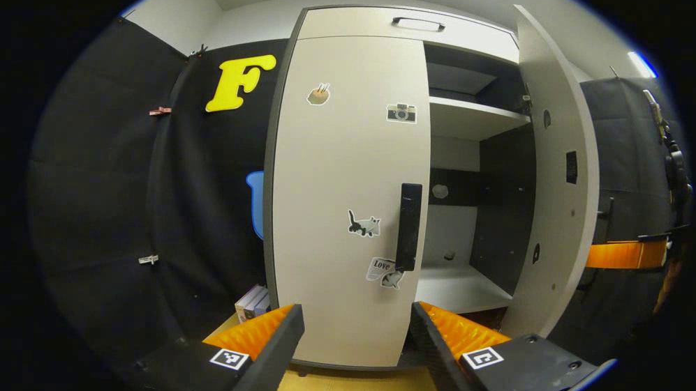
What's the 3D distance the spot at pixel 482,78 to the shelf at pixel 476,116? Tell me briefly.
Around 18 cm, point to point.

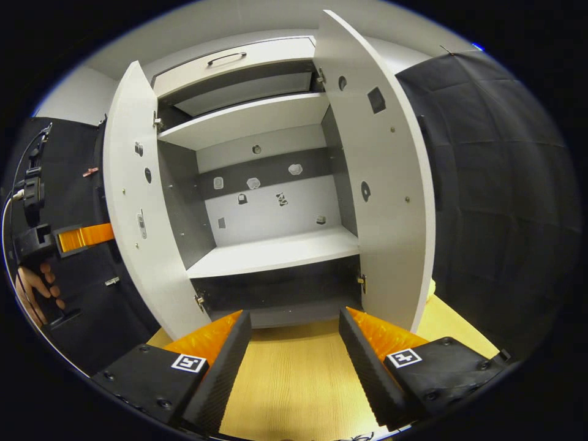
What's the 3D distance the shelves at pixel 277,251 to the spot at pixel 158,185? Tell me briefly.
Around 40 cm, point to point.

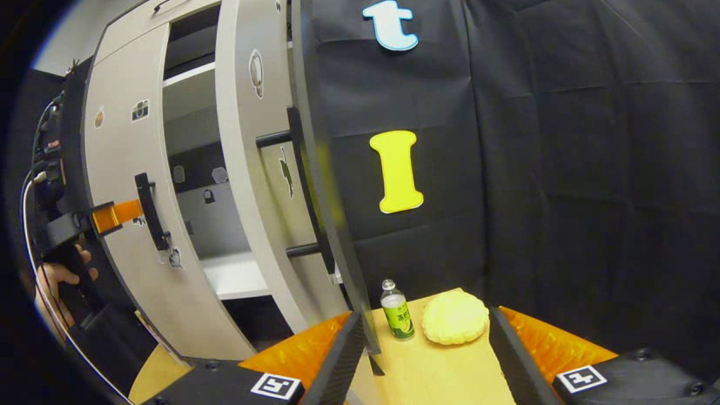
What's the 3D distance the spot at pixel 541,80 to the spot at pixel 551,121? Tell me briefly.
Around 13 cm, point to point.

